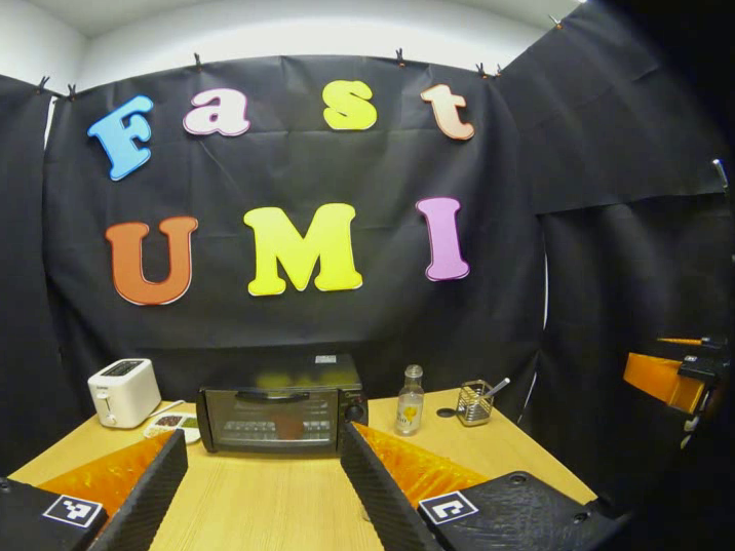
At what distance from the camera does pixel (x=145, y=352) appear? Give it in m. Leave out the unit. 0.81
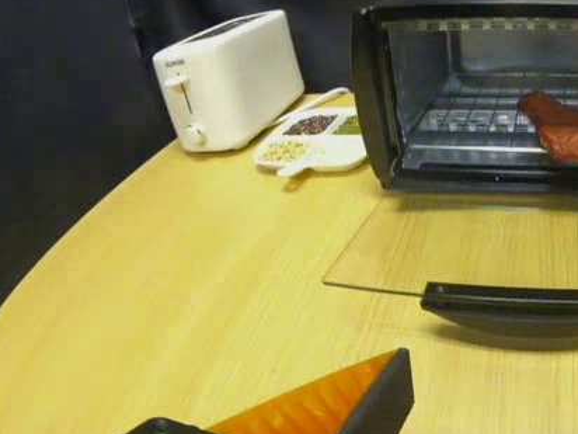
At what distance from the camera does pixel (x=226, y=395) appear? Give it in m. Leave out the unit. 0.30
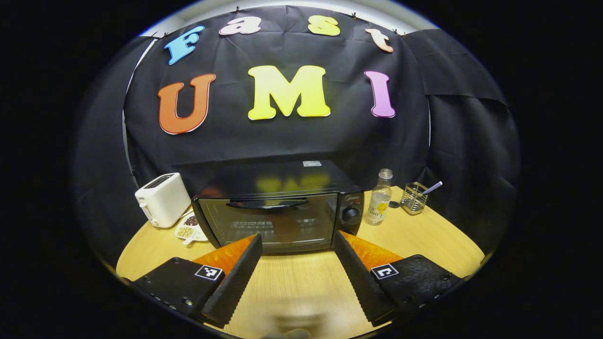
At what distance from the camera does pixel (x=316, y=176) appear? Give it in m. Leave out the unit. 0.31
